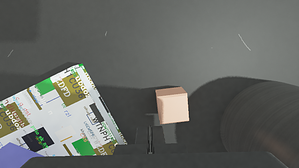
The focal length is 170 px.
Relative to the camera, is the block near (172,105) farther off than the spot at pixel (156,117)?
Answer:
Nope
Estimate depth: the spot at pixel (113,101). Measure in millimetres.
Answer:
159mm
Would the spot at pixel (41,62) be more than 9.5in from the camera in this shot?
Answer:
Nope
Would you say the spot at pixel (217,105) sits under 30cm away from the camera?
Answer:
Yep
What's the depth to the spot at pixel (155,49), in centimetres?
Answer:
14.9cm
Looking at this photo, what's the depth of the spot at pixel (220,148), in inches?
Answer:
6.8in
